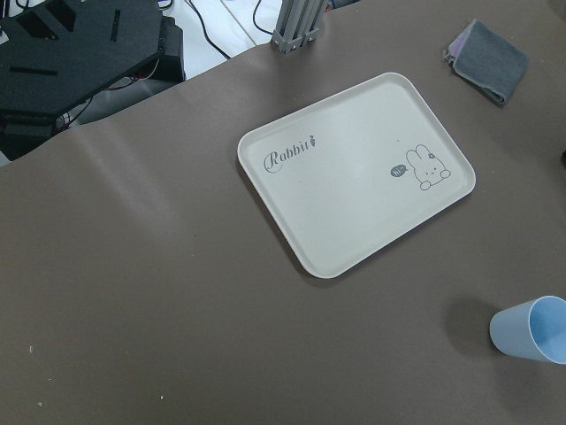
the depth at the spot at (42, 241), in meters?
Somewhere near 0.458 m.
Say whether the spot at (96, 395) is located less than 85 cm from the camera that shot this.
Yes
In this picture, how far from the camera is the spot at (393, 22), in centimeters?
Estimated at 68.5 cm.
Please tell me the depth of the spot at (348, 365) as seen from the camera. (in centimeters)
The camera is 48.7 cm from the spot at (348, 365).
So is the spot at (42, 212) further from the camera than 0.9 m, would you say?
No
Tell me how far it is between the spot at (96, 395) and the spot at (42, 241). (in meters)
That's roughly 0.178 m.
